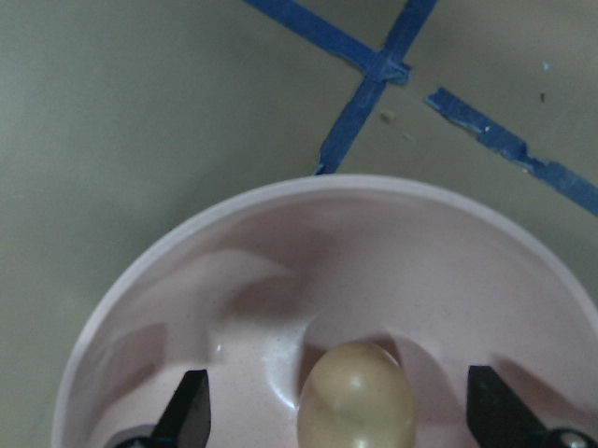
What left/right and up/down correction puts the pink bowl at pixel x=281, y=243 dead ahead of the jaws?
(A) 19mm left, 52mm up (B) 19mm left, 52mm down
A
side-to-side offset of the light-brown egg from fingertips
Roughly is fine.
6mm right
